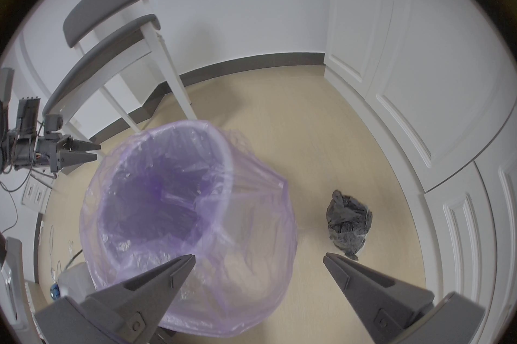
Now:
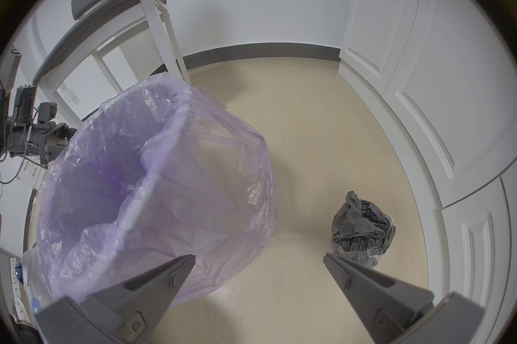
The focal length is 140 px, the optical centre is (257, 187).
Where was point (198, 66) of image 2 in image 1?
[194, 83]
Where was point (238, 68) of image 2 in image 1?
[232, 82]
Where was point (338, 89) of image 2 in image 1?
[326, 94]
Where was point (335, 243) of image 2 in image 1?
[330, 229]
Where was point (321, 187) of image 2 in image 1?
[317, 186]
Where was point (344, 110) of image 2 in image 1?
[331, 115]
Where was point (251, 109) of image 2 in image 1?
[250, 124]
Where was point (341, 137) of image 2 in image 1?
[330, 141]
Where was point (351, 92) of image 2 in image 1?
[338, 96]
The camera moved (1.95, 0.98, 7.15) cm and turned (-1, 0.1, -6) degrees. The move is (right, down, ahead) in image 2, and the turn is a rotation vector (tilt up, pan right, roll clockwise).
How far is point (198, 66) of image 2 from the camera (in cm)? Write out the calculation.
Match in image 1: (194, 83)
Lens distortion: too large to triangulate
Depth ≈ 68.1 cm
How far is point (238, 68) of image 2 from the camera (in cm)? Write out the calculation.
Match in image 1: (232, 82)
Lens distortion: too large to triangulate
Depth ≈ 60.8 cm
